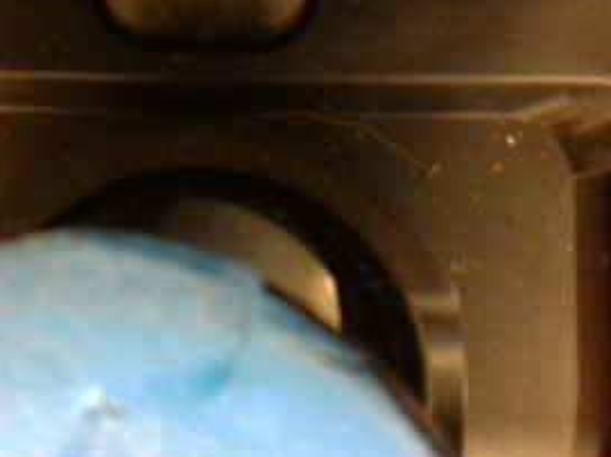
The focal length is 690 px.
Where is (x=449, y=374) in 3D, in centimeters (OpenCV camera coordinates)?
(1.6, 1.6, 7.6)

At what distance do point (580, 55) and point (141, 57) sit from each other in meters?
0.05

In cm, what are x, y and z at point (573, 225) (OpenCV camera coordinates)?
(3.2, 0.0, 8.3)

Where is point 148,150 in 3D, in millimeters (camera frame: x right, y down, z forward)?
(-17, -8, 74)

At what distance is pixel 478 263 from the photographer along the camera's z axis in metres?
0.08

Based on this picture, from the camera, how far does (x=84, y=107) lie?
8.2 centimetres

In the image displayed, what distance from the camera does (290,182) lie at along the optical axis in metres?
0.07

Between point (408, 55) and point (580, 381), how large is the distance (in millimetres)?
43

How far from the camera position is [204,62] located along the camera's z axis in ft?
0.24

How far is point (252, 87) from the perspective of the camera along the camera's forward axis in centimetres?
7.6

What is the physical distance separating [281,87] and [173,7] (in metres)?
0.01

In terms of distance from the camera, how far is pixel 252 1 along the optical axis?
7.2 cm

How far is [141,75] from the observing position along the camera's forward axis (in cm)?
7.4

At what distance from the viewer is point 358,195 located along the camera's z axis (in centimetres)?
7.4

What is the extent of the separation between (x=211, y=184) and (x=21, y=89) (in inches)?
0.95

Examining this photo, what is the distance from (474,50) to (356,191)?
2.0 centimetres

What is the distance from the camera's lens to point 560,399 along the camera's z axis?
3.25 inches
